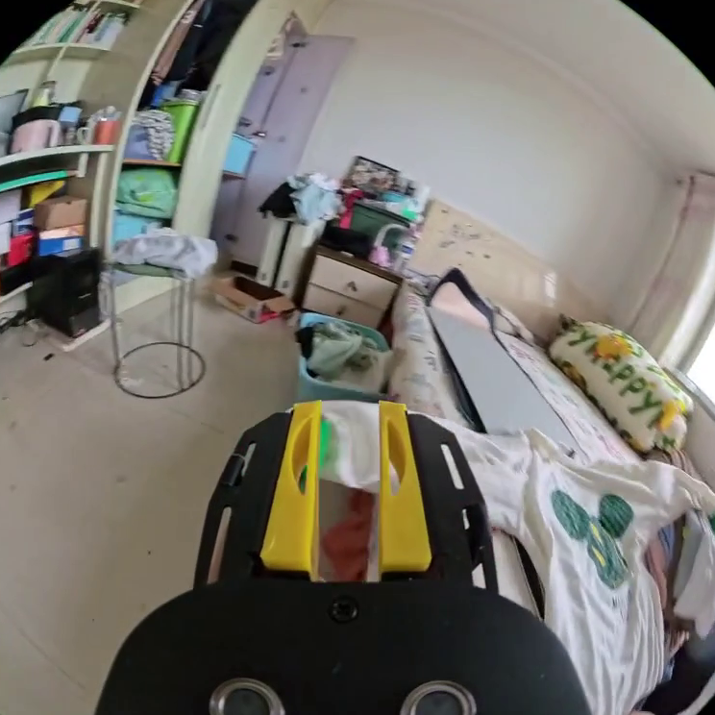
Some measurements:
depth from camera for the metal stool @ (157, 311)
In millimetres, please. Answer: approximately 1332 mm
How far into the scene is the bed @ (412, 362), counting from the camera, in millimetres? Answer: approximately 749 mm
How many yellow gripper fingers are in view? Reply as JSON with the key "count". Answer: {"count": 2}
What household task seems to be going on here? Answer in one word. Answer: Laundry
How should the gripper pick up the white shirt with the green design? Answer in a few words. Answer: Pinch the fabric and lift gently
